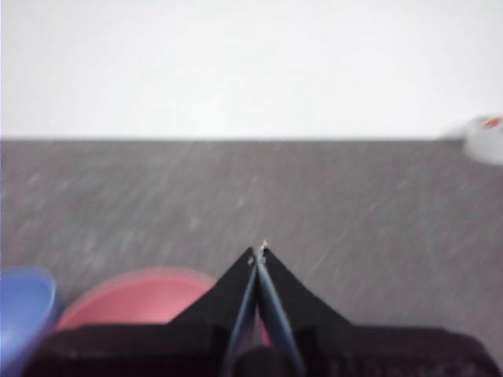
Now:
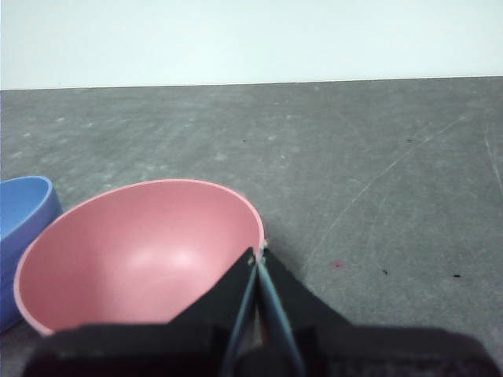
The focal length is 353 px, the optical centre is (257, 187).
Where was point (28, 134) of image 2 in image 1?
[4, 196]
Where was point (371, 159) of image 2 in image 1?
[327, 226]
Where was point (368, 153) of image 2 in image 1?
[325, 221]
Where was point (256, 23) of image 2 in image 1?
[223, 89]
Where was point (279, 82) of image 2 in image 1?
[244, 138]
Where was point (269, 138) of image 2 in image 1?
[238, 203]
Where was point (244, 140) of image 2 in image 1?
[216, 205]
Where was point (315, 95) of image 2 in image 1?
[277, 155]
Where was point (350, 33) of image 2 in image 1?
[306, 100]
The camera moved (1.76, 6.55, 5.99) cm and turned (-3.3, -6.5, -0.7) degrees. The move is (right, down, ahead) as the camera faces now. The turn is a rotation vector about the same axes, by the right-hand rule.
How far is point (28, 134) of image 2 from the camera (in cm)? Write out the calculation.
Same point in image 1: (4, 196)
Lens distortion: small
With the camera's turn undone = (4, 196) rotated by (3.3, 6.5, 0.7) degrees = (60, 173)
Shift in y = 173 − 134 = 39 px
Pixels from centre = 173 − 187 = -14 px
Depth = (focal length × move down − pixels from centre × move ahead) / shift = (353 × 6.55 − (-14) × 5.99) / 39 = (2312.15 − (-83.86)) / 39 = 2396.01 / 39 = 61.4 cm
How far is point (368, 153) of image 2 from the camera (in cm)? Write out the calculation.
Same point in image 1: (325, 221)
Lens distortion: small
With the camera's turn undone = (325, 221) rotated by (3.3, 6.5, 0.7) degrees = (367, 202)
Shift in y = 202 − 153 = 49 px
Pixels from centre = 202 − 187 = 15 px
Depth = (focal length × move down − pixels from centre × move ahead) / shift = (353 × 6.55 − 15 × 5.99) / 49 = (2312.15 − 89.85) / 49 = 2222.3 / 49 = 45.4 cm
